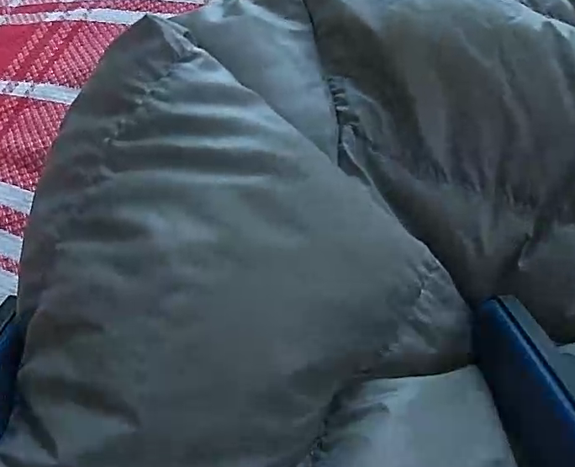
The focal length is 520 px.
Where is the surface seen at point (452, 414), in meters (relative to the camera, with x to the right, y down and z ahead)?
(0.029, 0.032, 0.084)

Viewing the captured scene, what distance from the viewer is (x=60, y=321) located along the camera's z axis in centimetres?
8.4

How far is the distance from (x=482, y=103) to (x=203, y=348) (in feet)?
0.233

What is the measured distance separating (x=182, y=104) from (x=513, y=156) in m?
0.066

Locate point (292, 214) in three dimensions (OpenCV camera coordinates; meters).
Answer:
(0.001, -0.003, 0.086)

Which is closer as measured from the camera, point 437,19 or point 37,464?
point 37,464

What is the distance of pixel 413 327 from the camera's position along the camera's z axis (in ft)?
0.295

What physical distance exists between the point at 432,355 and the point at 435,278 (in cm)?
1.4

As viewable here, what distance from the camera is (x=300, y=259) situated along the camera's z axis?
0.084 metres

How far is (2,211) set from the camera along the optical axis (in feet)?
0.453

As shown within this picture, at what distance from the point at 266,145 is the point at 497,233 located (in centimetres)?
4.8

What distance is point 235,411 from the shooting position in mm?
77

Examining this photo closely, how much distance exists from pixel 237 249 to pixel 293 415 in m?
0.028

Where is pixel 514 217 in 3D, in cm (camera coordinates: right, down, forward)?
(4.5, -0.2, 9.7)

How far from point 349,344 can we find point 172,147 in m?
0.046

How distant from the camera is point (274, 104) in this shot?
10.1 centimetres

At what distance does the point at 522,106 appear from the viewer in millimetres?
97

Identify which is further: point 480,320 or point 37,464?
point 480,320

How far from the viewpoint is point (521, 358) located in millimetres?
85

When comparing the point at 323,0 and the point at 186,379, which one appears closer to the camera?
the point at 186,379

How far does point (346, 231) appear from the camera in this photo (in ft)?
0.288
